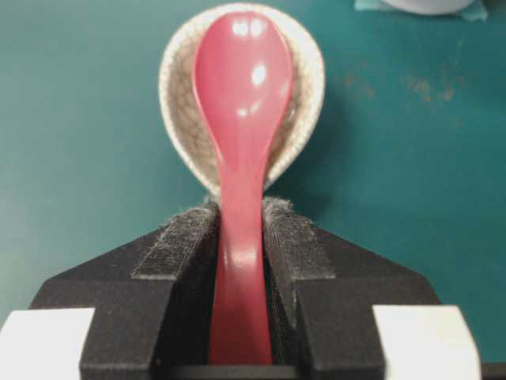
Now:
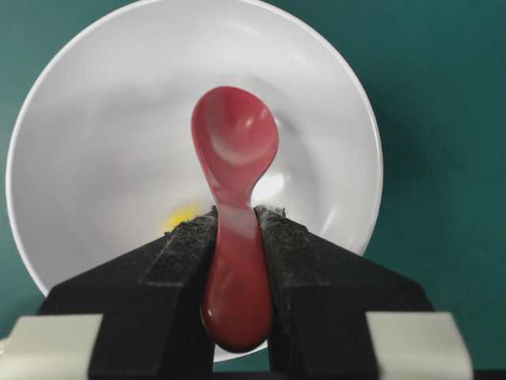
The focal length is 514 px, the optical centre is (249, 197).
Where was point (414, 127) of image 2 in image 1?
out of view
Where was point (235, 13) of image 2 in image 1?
out of view
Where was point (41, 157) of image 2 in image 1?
out of view
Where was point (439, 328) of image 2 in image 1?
on the gripper
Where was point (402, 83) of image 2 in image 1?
out of view
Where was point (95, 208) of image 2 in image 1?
out of view
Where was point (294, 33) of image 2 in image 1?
out of view
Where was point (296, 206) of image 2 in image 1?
out of view
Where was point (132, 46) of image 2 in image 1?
out of view
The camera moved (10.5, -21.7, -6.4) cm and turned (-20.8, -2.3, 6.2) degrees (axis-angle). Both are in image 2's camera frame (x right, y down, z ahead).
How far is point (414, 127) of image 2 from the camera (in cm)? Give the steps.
In image 1: out of view, so can't triangulate
Estimated depth ≈ 27.7 cm
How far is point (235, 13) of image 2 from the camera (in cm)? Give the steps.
In image 1: out of view, so can't triangulate
Estimated depth ≈ 22.6 cm
